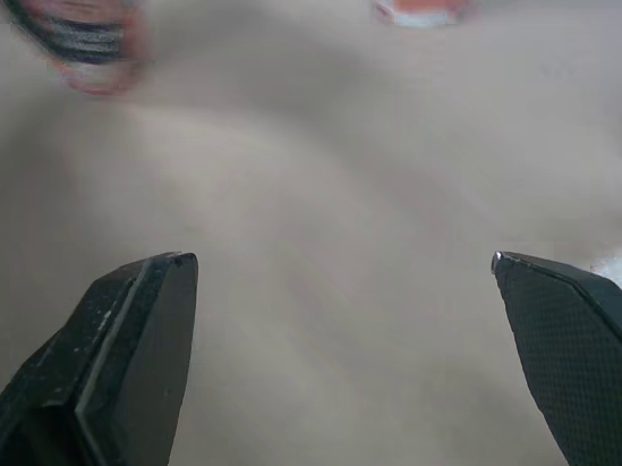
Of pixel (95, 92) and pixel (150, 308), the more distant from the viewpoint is pixel (95, 92).
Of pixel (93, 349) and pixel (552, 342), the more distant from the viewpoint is pixel (552, 342).
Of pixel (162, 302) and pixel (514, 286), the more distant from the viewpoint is pixel (514, 286).
